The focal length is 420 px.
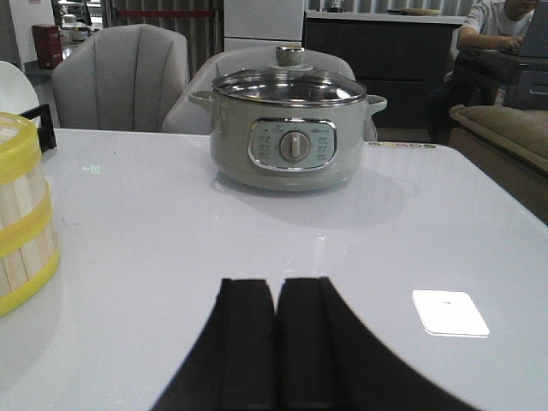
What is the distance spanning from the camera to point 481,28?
7.747 ft

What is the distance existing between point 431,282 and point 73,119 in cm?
137.3

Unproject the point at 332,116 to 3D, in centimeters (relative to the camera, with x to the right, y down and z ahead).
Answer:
(8.3, -10.6, 57.1)

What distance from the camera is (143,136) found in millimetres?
861

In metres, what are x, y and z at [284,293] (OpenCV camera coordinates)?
(0.004, 0.026, 0.112)

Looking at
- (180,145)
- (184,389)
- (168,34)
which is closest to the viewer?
(184,389)

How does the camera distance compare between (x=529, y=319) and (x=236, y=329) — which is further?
(x=529, y=319)

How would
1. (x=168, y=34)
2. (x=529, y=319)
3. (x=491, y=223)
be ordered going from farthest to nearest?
(x=168, y=34)
(x=491, y=223)
(x=529, y=319)

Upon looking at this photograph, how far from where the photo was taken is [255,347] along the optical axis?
0.288 feet

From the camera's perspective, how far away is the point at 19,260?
1.237 feet

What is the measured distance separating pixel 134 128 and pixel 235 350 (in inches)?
60.39

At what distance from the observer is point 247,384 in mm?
78

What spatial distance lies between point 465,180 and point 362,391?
0.72m

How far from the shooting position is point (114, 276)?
43.0 cm

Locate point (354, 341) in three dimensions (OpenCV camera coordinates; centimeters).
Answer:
(1.7, 3.0, 8.6)

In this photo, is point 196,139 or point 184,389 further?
point 196,139

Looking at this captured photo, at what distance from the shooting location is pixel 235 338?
9.0 cm

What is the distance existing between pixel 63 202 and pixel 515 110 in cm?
148.9

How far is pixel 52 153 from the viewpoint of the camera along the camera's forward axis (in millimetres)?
745

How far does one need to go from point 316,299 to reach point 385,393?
3.6 cm

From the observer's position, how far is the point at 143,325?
367 mm

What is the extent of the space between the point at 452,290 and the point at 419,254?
0.218ft

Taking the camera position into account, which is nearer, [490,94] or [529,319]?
[529,319]
